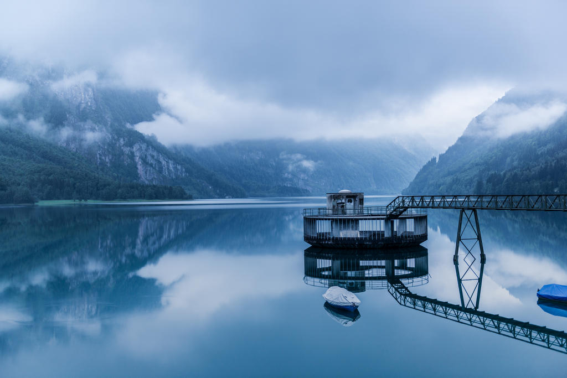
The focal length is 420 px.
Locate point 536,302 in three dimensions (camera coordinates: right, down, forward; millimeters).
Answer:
(22775, 10205, 38062)

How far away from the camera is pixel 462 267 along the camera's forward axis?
5566 cm

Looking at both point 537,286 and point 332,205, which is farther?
point 332,205

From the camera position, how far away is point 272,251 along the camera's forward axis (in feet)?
243

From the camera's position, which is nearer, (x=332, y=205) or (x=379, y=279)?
(x=379, y=279)

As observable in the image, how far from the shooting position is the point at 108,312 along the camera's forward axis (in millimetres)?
37625

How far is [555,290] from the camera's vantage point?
3719 cm

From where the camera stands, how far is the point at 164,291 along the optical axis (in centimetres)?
4578

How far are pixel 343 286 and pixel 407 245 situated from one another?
79.9 ft

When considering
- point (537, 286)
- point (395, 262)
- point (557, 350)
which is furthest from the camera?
point (395, 262)

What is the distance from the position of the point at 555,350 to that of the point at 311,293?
21.9 meters

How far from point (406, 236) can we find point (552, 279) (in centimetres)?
2070

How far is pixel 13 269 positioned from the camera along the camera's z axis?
5638cm

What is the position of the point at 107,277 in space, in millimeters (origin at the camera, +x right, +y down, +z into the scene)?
(-22195, 11150, 53281)

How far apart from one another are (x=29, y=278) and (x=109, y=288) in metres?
12.5

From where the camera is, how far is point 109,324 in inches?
1348

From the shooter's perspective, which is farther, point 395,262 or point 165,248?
point 165,248

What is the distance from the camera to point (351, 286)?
44531 millimetres

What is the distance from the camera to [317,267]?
5553 centimetres

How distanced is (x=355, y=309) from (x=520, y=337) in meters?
12.3

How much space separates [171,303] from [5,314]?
1394cm

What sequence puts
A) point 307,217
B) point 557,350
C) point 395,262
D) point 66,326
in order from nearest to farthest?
point 557,350, point 66,326, point 395,262, point 307,217

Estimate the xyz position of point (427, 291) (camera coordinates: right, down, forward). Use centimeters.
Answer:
(1469, 1043, 4312)
